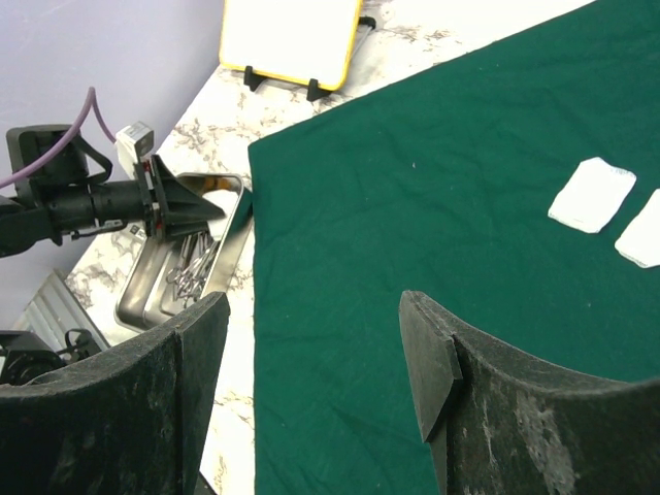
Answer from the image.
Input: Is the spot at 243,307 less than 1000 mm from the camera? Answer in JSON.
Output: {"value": true}
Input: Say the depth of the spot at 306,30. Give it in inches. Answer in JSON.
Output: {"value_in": 22.7}
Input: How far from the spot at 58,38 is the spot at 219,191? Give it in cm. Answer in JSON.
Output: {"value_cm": 35.1}
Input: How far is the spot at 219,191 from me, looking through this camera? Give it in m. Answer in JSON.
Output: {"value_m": 0.574}
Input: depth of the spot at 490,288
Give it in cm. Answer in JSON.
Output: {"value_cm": 39.2}
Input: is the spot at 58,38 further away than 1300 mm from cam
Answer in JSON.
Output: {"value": false}
